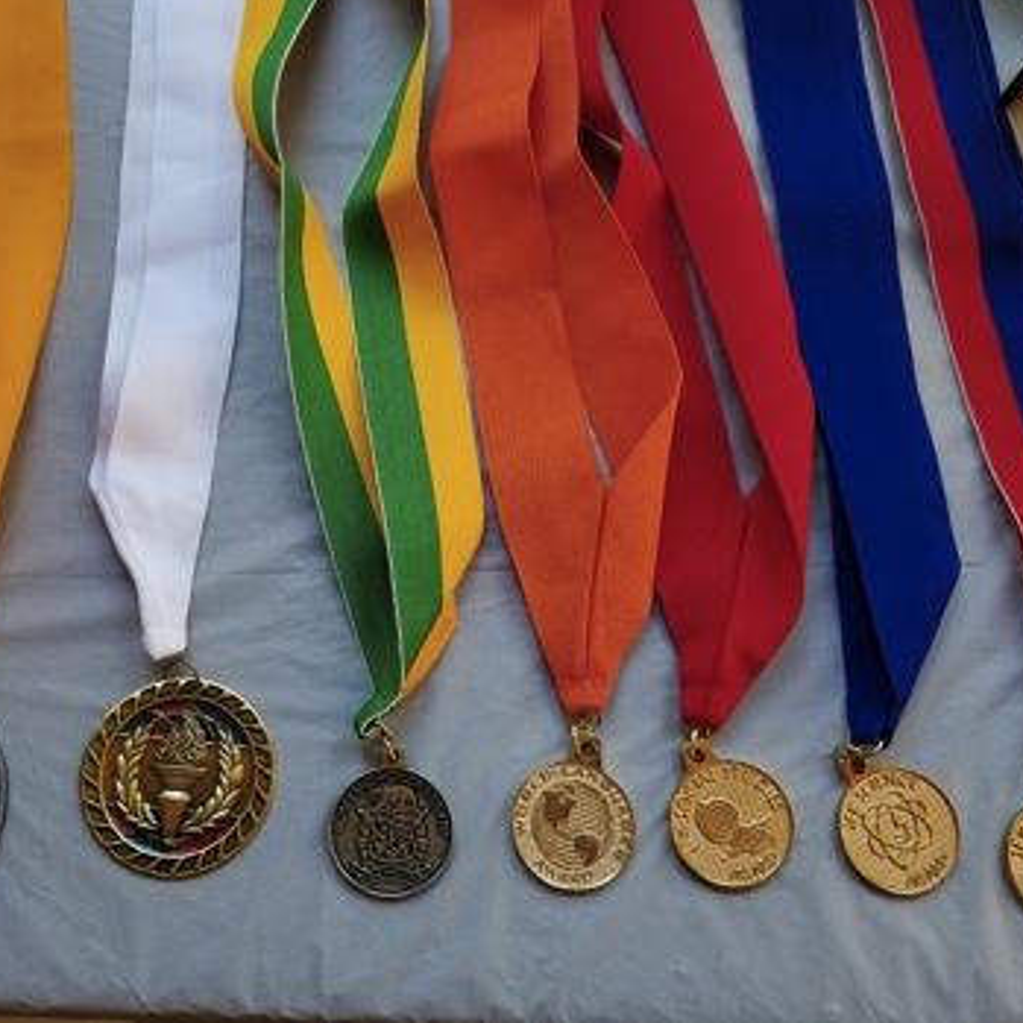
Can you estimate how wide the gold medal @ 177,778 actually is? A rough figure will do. 5 cm
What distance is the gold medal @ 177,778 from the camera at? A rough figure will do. 59 cm
